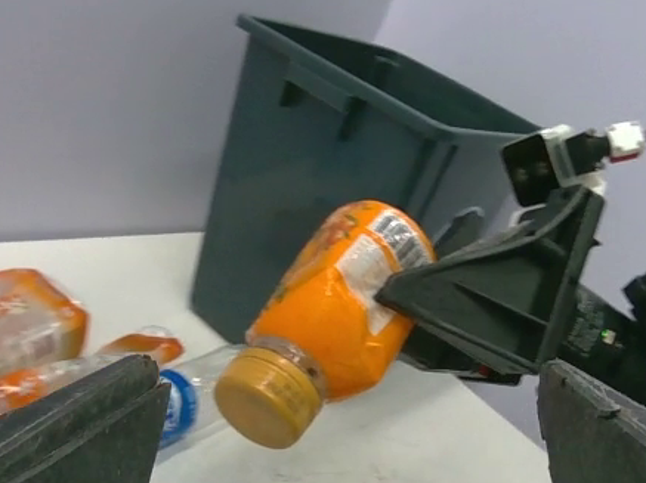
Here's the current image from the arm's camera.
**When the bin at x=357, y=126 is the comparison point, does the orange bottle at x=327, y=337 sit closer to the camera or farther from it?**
closer

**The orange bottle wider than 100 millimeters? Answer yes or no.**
no

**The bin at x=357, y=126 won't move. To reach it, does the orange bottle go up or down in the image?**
up

